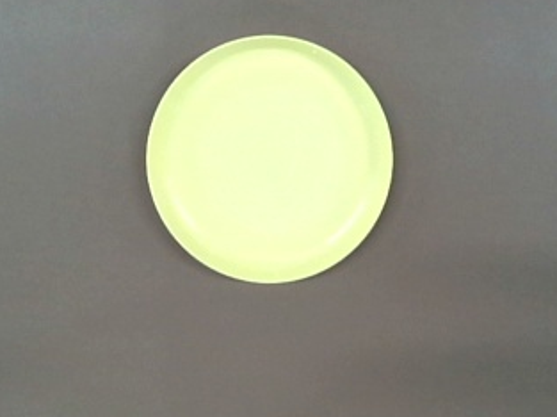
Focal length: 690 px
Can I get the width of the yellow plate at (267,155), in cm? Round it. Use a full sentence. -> The yellow plate at (267,155) is approximately 19 cm in width.
